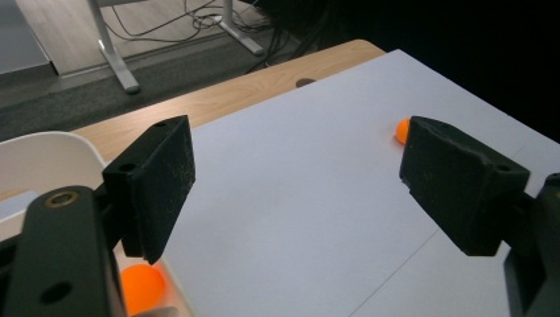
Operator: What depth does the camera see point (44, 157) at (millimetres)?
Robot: 192 mm
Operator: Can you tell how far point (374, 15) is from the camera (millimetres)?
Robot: 1343 mm
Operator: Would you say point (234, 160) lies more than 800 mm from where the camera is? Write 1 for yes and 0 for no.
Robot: 0
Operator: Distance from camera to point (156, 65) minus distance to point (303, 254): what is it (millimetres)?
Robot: 1354 mm
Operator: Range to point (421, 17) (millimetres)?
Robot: 1123 mm
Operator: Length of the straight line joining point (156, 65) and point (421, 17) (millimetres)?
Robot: 1385 mm
